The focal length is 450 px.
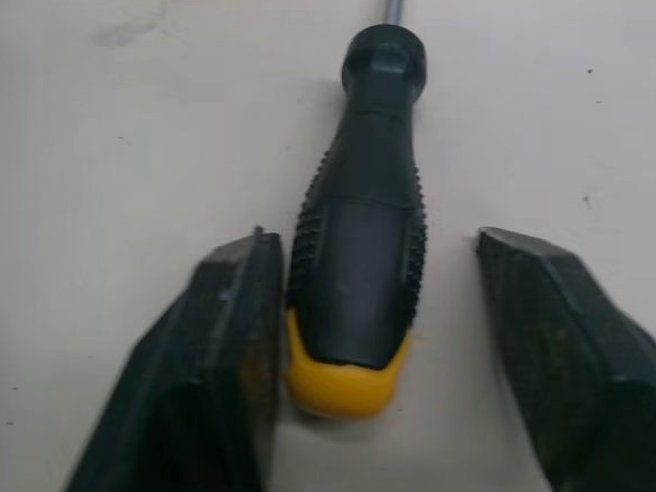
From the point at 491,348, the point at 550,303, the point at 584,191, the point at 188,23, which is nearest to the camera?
the point at 550,303

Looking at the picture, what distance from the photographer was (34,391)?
86 millimetres

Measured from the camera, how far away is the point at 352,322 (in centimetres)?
7.7

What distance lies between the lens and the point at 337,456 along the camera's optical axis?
80 millimetres

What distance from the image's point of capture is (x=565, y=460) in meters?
0.07

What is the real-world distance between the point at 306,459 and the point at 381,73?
3.34 inches

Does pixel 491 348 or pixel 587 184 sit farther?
pixel 587 184

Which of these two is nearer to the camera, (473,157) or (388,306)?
(388,306)

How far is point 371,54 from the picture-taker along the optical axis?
4.21 inches

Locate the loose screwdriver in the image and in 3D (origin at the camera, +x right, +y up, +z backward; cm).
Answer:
(361, 201), at (0.6, 0.8, -8.2)

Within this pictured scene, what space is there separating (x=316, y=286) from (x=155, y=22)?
0.10 meters

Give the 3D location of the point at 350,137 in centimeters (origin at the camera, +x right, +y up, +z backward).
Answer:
(0.5, 2.3, -9.3)

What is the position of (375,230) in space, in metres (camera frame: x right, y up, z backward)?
(0.009, 0.003, -0.081)

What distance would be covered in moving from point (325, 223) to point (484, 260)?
0.119ft

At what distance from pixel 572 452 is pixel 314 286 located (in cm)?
4.7

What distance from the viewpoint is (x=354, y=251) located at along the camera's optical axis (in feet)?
0.26

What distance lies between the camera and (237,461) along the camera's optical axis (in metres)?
0.06

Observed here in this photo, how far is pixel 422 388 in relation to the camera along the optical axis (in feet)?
0.28
